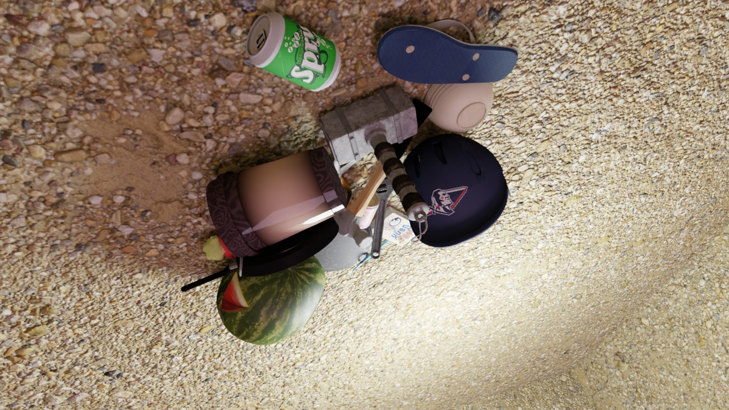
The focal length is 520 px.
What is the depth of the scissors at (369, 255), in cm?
139.8
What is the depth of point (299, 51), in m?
0.80
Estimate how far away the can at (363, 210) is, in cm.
120.7
